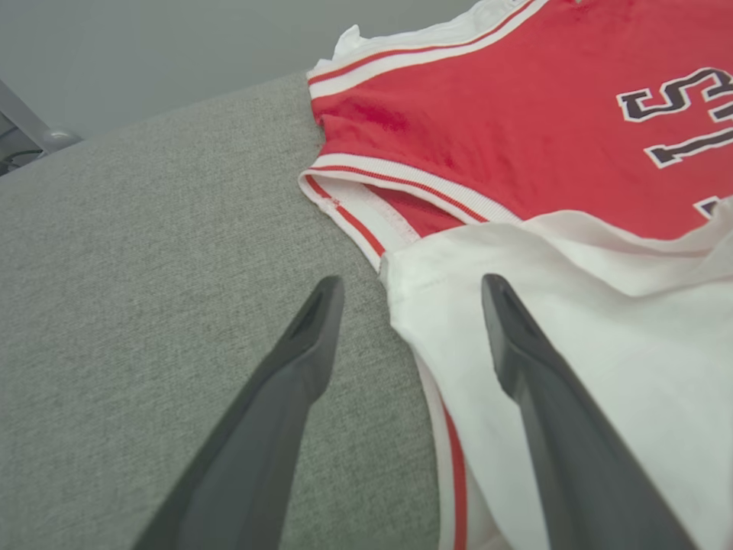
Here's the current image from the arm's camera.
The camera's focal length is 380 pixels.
Looking at this photo, what's the depth of the white sleeve @ column 634, row 344?
=> 11.0 cm
Is the point at column 249, row 202 less than 20 cm out from the lens?
=> yes
how far between the point at column 695, row 329 and the white sleeve @ column 634, row 344
=> 2.0 cm
Of the point at column 695, row 329 and the point at column 149, row 73, which lies nearer to the camera?
=> the point at column 695, row 329
Using depth, how far is the point at column 249, row 202 from the point at column 256, row 316?
=> 5.8 cm
If you stretched a string from the point at column 94, row 377 straight to the point at column 701, row 283, how long would it be?
=> 21.6 cm
